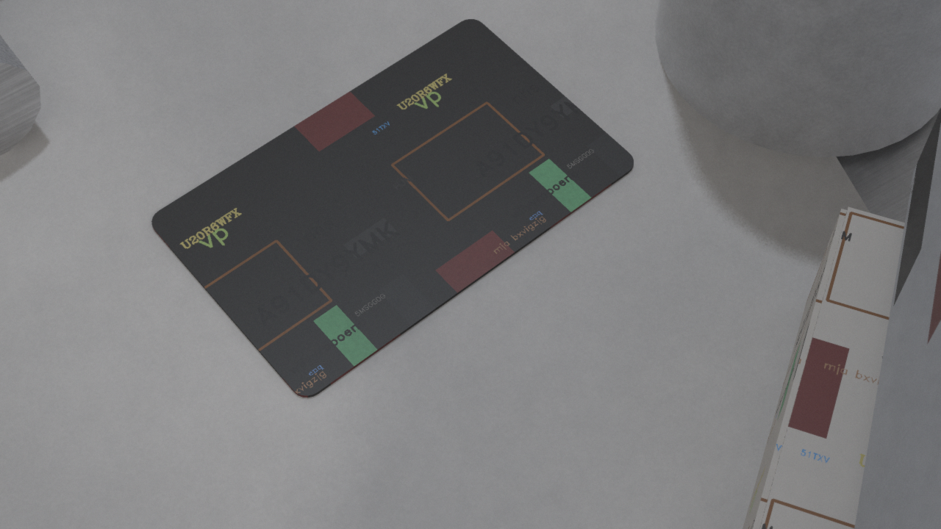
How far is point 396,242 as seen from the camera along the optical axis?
10.93 inches

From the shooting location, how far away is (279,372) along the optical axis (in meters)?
0.26

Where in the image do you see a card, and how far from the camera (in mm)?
(389, 203), 283 mm

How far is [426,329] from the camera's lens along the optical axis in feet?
0.88

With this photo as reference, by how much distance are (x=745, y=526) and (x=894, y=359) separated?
0.142ft

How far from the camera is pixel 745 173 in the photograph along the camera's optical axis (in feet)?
0.94

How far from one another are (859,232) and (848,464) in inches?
1.75

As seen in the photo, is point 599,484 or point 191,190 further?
point 191,190

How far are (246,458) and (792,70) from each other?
127mm

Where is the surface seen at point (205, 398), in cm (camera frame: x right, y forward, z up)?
(-4.9, 26.0, -2.5)

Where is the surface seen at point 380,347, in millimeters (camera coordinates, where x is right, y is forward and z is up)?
(-17, 265, -16)

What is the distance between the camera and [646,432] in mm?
256

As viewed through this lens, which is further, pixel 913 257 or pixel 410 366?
pixel 410 366

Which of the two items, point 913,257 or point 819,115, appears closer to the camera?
point 913,257

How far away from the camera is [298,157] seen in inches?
11.39

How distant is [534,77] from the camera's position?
30.1cm

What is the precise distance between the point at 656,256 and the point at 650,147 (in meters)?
0.03

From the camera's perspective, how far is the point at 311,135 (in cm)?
29.3
